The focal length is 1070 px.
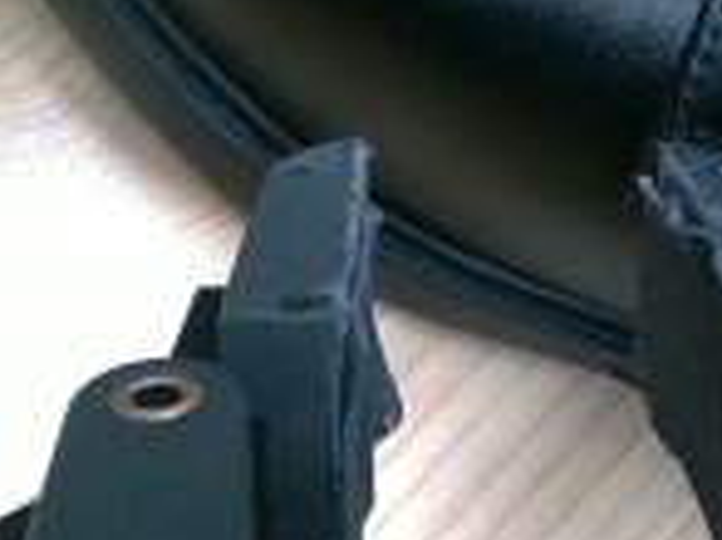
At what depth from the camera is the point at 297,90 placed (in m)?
0.152

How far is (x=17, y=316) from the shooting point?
0.495ft

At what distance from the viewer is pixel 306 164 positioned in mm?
102

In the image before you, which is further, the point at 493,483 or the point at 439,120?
the point at 493,483

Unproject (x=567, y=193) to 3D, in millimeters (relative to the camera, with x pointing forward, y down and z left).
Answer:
(136, -10, -27)

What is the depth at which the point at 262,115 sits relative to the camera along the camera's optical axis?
0.523 feet

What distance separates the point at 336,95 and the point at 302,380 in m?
0.077

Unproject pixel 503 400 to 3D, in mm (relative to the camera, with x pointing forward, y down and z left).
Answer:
(170, 20, -23)

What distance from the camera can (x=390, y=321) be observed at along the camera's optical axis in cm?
16.8

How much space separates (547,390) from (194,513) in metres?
0.117

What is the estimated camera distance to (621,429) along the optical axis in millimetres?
175

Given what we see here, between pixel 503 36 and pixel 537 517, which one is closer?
pixel 503 36

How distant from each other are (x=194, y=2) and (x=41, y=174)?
34mm

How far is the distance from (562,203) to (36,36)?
0.283ft

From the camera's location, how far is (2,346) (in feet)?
0.488

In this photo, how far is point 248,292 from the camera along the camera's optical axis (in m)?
0.080

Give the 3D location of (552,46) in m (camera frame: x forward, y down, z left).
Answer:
(0.126, -0.027, -0.023)

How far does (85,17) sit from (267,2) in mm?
34

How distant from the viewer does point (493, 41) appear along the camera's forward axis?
0.129m

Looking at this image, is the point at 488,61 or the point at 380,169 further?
the point at 380,169
